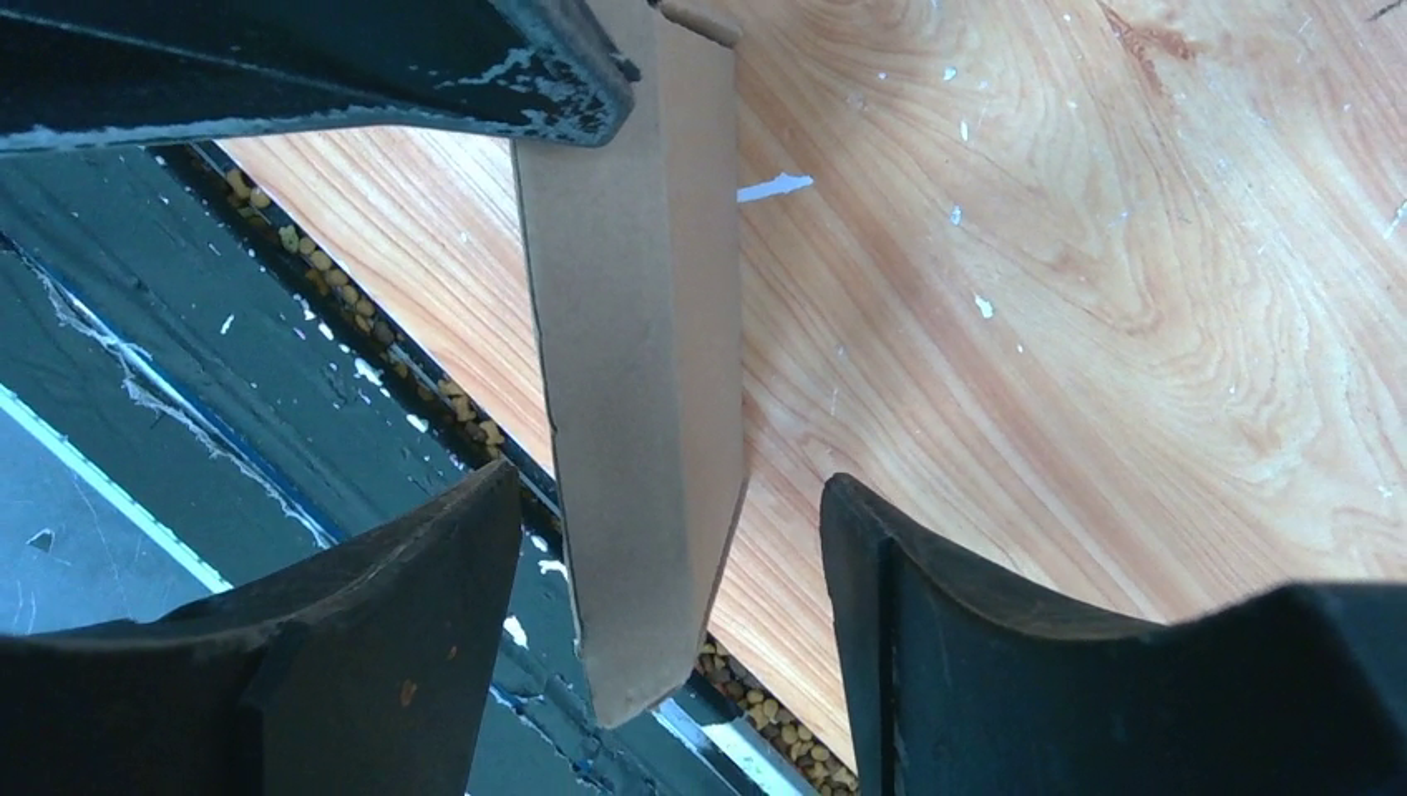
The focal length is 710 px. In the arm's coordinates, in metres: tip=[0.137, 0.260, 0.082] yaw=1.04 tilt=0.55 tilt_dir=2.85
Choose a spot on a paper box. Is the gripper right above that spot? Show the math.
Paper box: at (639, 380)
Spot straight below the gripper: (668, 479)
Gap right in the image ≈ -0.001 m
Gap up in the image ≈ 0.029 m
Image right, in the arm's axes = (cos(yaw), sin(yaw)) = (cos(1.04), sin(1.04)) = (0.506, 0.862)
Image up, in the arm's axes = (-sin(yaw), cos(yaw)) = (-0.862, 0.506)
Move = gap right × image right + gap up × image up = -0.001 × (0.506, 0.862) + 0.029 × (-0.862, 0.506) = (-0.026, 0.014) m
New position = tip + move = (0.137, 0.260) + (-0.026, 0.014) = (0.111, 0.274) m
Distance to move = √((-0.026)² + 0.014²) = 0.030 m
Lined up (within 0.02 m)? 0.030 ≥ 0.02, so no
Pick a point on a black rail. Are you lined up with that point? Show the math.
Black rail: at (199, 415)
Spot straight below the gripper: (668, 479)
Gap right in the image ≈ -0.183 m
Gap up in the image ≈ -0.022 m, after correcting for the viewing angle (in raw pixels, the point is above the landing spot)
Image right, in the arm's axes = (cos(yaw), sin(yaw)) = (cos(1.04), sin(1.04)) = (0.506, 0.862)
Image up, in the arm's axes = (-sin(yaw), cos(yaw)) = (-0.862, 0.506)
Move = gap right × image right + gap up × image up = -0.183 × (0.506, 0.862) + (-0.022) × (-0.862, 0.506) = (-0.074, -0.169) m
New position = tip + move = (0.137, 0.260) + (-0.074, -0.169) = (0.063, 0.091) m
Distance to move = √((-0.074)² + (-0.169)²) = 0.184 m
Lined up (within 0.02 m)? 0.184 ≥ 0.02, so no
